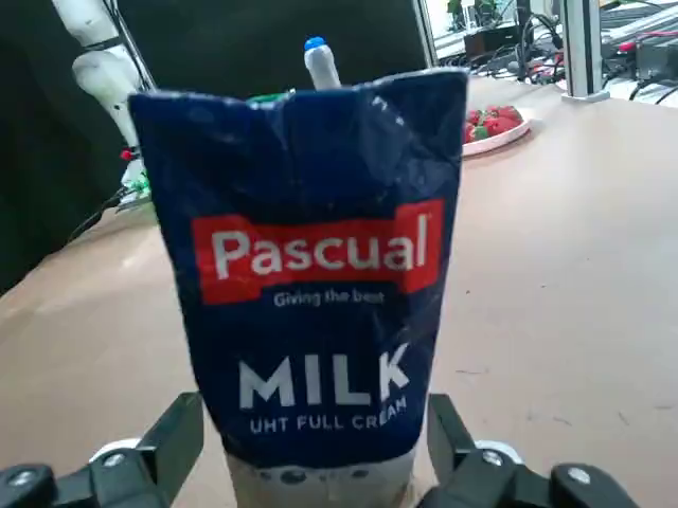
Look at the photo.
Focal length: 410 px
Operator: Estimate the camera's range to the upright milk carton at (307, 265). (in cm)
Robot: 9.2
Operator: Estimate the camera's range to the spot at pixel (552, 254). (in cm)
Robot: 34.0
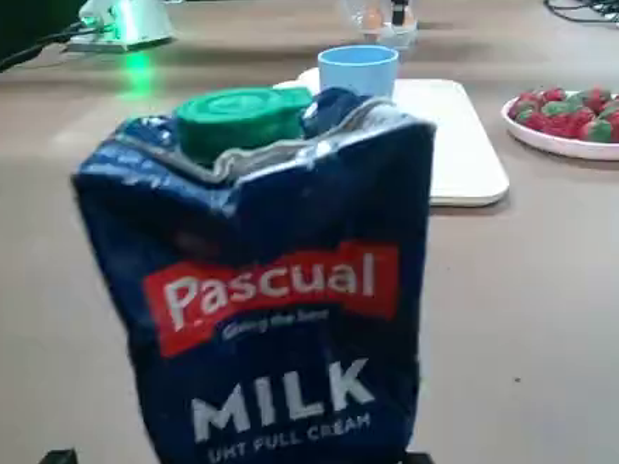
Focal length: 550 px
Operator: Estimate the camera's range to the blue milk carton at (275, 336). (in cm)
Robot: 11.4
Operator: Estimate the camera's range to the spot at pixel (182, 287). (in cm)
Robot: 10.5
